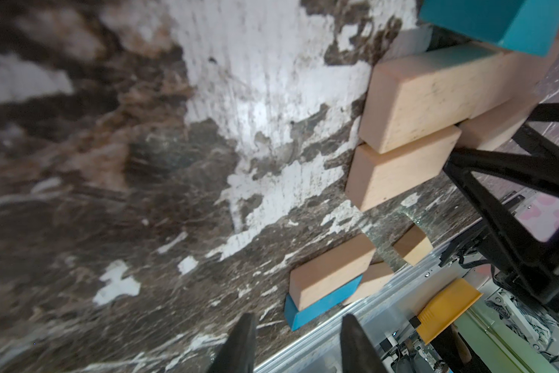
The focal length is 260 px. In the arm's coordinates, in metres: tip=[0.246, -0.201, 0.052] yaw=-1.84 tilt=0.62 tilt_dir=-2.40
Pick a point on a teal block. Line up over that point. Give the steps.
Teal block: pixel (500, 0)
Spot straight below the gripper: (253, 243)
Offset right in the picture ≈ 0.071 m
Offset up in the picture ≈ 0.087 m
Picture right, in the arm's axes = (cos(yaw), sin(yaw)) = (cos(-1.84), sin(-1.84)) = (-0.266, -0.964)
Picture up, in the arm's axes = (-sin(yaw), cos(yaw)) = (0.964, -0.266)
Move = offset right × picture right + offset up × picture up = 0.071 × (-0.266, -0.964) + 0.087 × (0.964, -0.266) = (0.065, -0.092) m
New position = tip + move = (0.246, -0.201) + (0.065, -0.092) = (0.311, -0.293) m
Distance to move = √(0.065² + (-0.092)²) = 0.113 m
Lined up before moving (within 0.02 m)? 0.113 ≥ 0.02, so no
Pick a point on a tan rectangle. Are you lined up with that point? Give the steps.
Tan rectangle: pixel (383, 175)
Spot straight below the gripper: (253, 243)
Offset right in the picture ≈ 0.058 m
Offset up in the picture ≈ 0.025 m
Picture right, in the arm's axes = (cos(yaw), sin(yaw)) = (cos(-1.84), sin(-1.84)) = (-0.266, -0.964)
Picture up, in the arm's axes = (-sin(yaw), cos(yaw)) = (0.964, -0.266)
Move = offset right × picture right + offset up × picture up = 0.058 × (-0.266, -0.964) + 0.025 × (0.964, -0.266) = (0.009, -0.063) m
New position = tip + move = (0.246, -0.201) + (0.009, -0.063) = (0.255, -0.264) m
Distance to move = √(0.009² + (-0.063)²) = 0.064 m
Lined up (within 0.02 m)? 0.064 ≥ 0.02, so no
